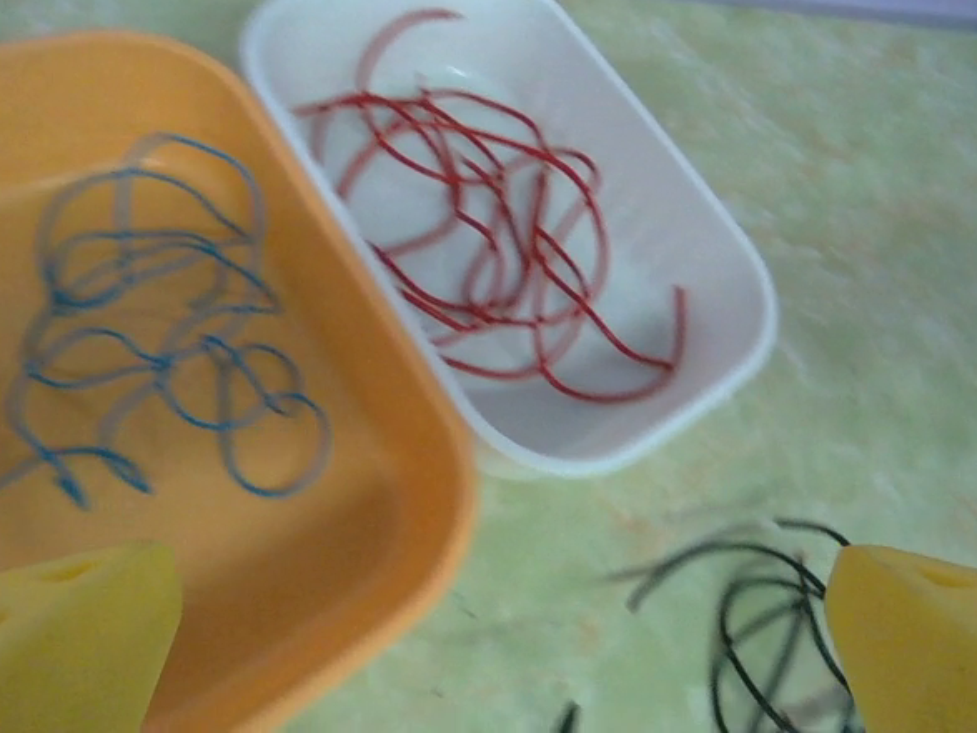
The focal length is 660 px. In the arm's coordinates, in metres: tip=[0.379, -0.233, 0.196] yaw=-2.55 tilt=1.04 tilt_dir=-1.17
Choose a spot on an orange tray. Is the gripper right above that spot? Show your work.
Orange tray: pixel (303, 583)
Going straight down, the gripper lands at: (387, 610)
Error right in the picture ~ -0.024 m
Error up in the picture ~ 0.013 m
Picture right, in the arm's axes = (cos(yaw), sin(yaw)) = (cos(-2.55), sin(-2.55)) = (-0.830, -0.558)
Picture up, in the arm's axes = (-sin(yaw), cos(yaw)) = (0.558, -0.830)
Move = error right * picture right + error up * picture up = -0.024 * (-0.830, -0.558) + 0.013 * (0.558, -0.830) = (0.027, 0.003) m
Target = tip + move = (0.379, -0.233) + (0.027, 0.003) = (0.406, -0.230) m
Length of the move = sqrt(0.027**2 + 0.003**2) = 0.027 m
Lined up (within 0.02 m)? 0.027 >= 0.02, so no
